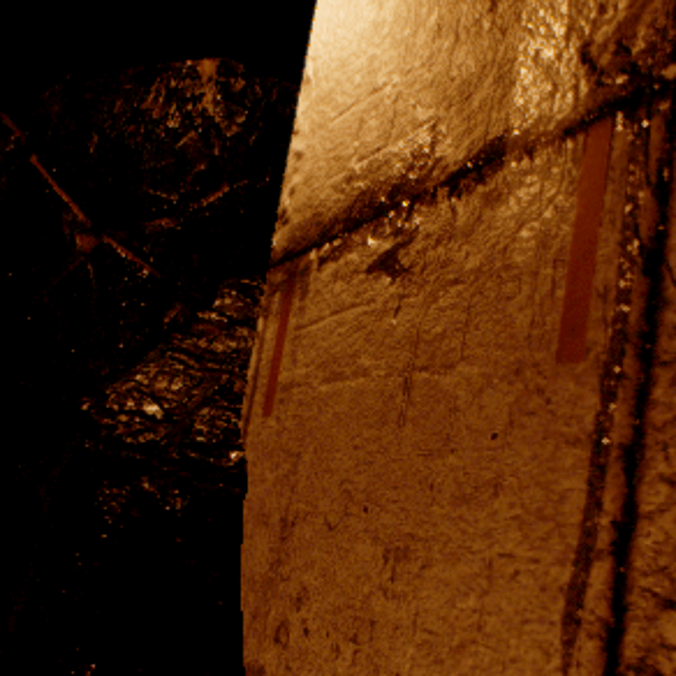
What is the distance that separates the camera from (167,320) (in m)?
2.08

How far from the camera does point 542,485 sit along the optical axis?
759mm

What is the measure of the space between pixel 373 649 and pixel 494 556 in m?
0.23

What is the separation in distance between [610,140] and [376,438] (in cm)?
45

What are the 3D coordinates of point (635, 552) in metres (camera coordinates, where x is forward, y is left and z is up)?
(0.65, -0.26, -0.19)

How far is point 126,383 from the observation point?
4.91ft

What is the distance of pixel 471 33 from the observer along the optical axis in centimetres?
113

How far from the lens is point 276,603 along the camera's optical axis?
1.10m

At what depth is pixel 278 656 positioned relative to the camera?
1.05 metres

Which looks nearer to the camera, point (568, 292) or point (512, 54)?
point (568, 292)

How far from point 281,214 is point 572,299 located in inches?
31.7

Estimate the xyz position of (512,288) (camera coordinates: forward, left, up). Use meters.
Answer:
(0.89, -0.20, 0.05)

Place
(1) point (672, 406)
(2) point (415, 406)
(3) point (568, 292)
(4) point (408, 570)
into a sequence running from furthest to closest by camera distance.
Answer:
(2) point (415, 406)
(4) point (408, 570)
(3) point (568, 292)
(1) point (672, 406)

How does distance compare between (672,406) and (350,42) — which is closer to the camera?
(672,406)

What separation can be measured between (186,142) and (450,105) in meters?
1.09

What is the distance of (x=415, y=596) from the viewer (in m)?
0.86

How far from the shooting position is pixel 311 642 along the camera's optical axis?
3.27 feet

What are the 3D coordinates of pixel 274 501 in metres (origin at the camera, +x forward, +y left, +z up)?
(1.20, 0.11, -0.28)

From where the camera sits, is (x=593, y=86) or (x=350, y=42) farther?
(x=350, y=42)

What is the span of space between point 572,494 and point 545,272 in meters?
0.26

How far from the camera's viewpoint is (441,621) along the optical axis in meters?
0.81

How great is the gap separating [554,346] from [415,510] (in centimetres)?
26

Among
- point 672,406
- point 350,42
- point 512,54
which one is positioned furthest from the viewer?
point 350,42
